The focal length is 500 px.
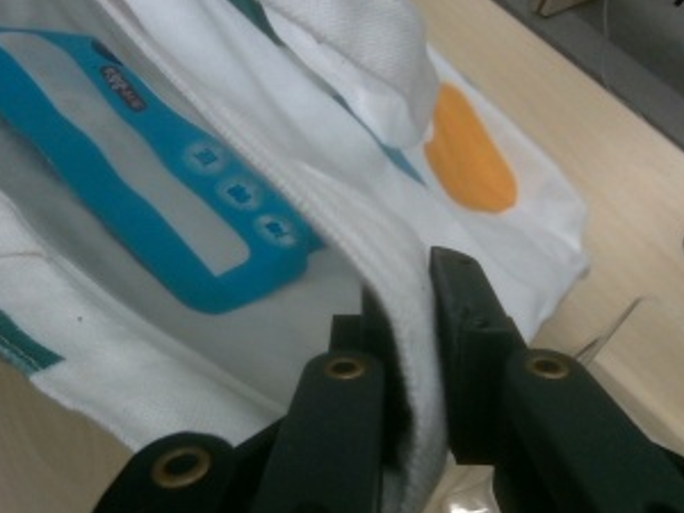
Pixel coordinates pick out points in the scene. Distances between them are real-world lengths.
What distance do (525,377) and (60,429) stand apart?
0.948ft

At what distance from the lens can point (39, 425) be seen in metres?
0.279

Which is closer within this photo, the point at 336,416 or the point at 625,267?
the point at 336,416

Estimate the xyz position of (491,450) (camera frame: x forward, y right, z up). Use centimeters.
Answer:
(7.6, 2.3, -3.0)

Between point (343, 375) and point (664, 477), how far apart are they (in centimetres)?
3.9

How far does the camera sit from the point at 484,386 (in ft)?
0.246

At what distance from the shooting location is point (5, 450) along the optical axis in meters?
0.272

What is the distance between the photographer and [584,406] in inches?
2.34

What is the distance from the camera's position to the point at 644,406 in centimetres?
31.6

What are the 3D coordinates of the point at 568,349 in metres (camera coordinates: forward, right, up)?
(0.332, 0.156, -0.064)

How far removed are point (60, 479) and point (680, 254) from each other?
45.4cm

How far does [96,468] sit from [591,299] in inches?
13.16

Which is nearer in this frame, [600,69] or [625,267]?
[625,267]

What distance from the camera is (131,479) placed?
0.178ft

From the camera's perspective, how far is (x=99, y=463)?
0.891 feet

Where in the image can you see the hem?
[420, 356]

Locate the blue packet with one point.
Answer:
(149, 197)

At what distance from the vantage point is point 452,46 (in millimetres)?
487

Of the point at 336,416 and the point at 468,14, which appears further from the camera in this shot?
the point at 468,14
